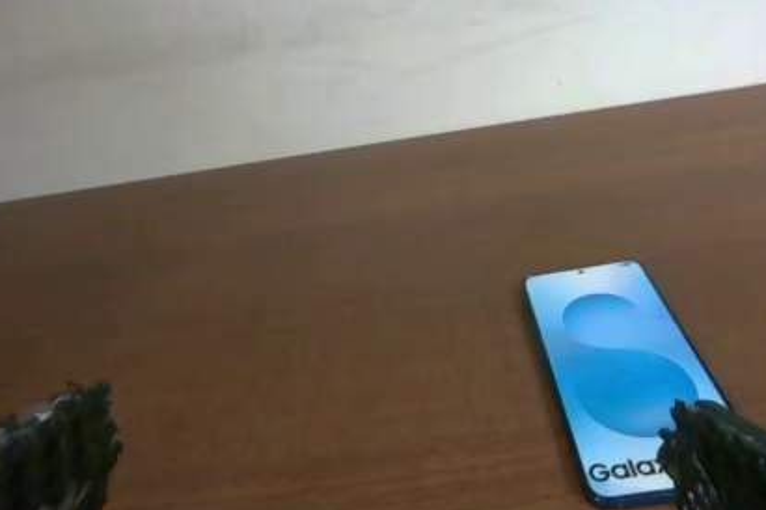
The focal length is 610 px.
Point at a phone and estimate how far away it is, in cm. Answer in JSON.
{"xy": [627, 363], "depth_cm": 30.9}
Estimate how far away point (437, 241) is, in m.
0.454
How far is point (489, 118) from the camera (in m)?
0.623
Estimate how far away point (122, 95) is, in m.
0.610
